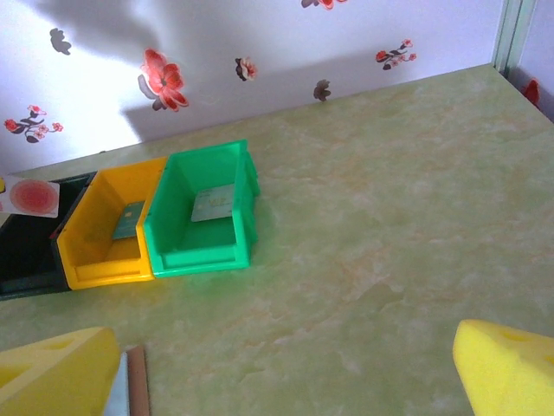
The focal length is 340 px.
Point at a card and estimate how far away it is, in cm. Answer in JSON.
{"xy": [28, 197], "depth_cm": 43.9}
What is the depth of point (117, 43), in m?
0.574
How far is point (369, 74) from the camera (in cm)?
61.4
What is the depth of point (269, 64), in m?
0.600
